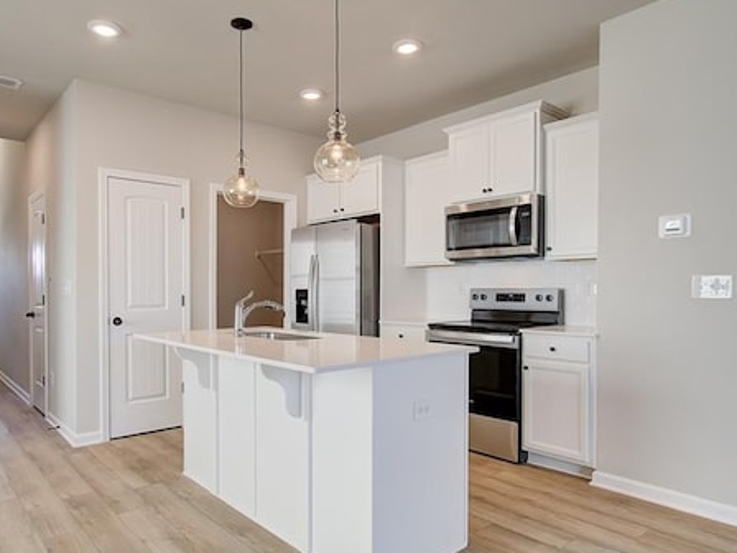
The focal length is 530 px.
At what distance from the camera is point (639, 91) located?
3.17 metres

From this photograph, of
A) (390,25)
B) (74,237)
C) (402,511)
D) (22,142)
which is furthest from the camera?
(22,142)

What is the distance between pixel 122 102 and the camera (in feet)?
13.3

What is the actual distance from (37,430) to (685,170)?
489 centimetres

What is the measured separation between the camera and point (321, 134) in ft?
17.6

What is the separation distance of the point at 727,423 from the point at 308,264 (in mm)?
3268

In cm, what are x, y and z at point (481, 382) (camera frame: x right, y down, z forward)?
(78, 76, 379)

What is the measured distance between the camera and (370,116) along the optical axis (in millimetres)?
4889

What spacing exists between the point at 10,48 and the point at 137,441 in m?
2.88

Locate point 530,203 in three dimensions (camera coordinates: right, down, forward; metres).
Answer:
(1.09, -0.50, 3.77)

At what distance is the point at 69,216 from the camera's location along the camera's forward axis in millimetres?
3899

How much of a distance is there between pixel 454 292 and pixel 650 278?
6.03 feet

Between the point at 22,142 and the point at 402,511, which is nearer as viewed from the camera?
the point at 402,511

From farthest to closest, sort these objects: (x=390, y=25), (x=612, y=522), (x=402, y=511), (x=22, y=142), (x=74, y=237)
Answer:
(x=22, y=142)
(x=74, y=237)
(x=390, y=25)
(x=612, y=522)
(x=402, y=511)

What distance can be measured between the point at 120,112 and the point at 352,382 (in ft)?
10.6

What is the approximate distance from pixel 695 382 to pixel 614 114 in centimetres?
156

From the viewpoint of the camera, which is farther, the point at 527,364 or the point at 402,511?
the point at 527,364

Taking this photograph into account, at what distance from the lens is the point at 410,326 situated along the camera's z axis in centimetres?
432

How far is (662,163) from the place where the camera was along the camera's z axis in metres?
3.06

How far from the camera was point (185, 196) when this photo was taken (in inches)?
173

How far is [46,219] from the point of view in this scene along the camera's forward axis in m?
4.47

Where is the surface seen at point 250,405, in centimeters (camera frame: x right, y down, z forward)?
(-60, 66, 262)
